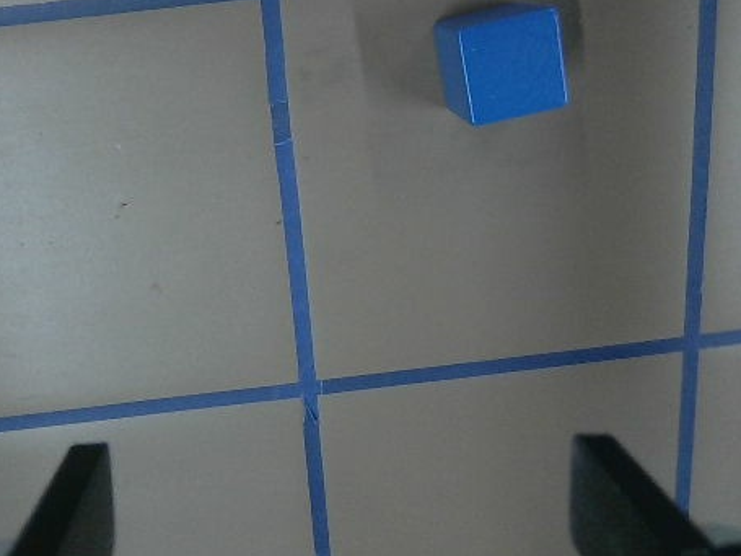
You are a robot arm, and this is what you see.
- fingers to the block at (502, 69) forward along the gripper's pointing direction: 21.7 centimetres
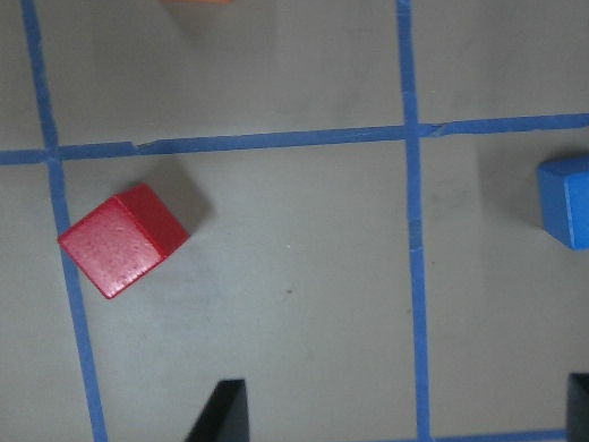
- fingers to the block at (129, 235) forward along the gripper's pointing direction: 16.4 centimetres
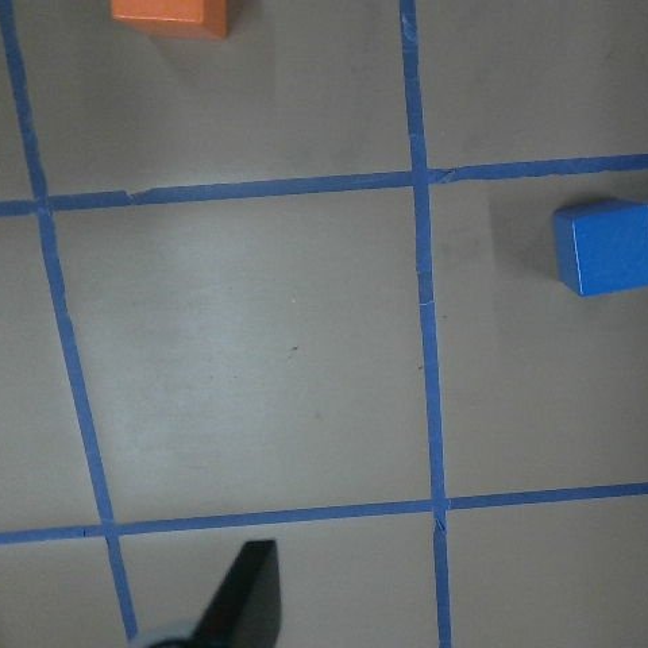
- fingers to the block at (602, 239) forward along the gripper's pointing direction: 22.5 centimetres
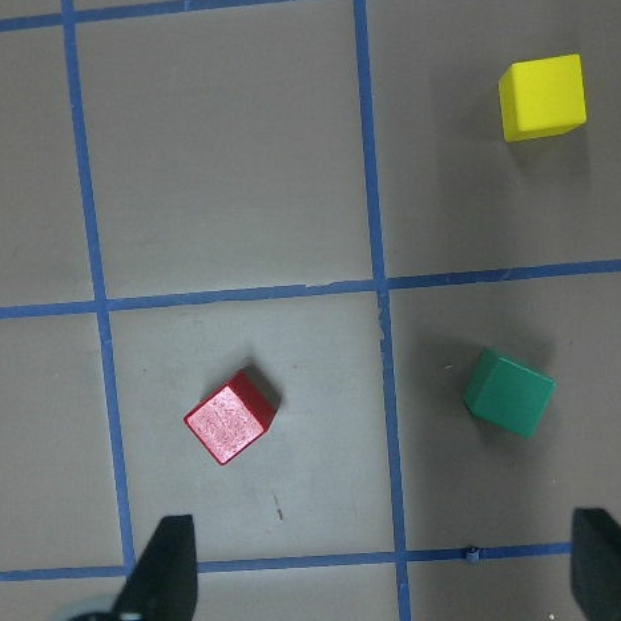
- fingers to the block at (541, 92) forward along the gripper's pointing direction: 30.8 centimetres
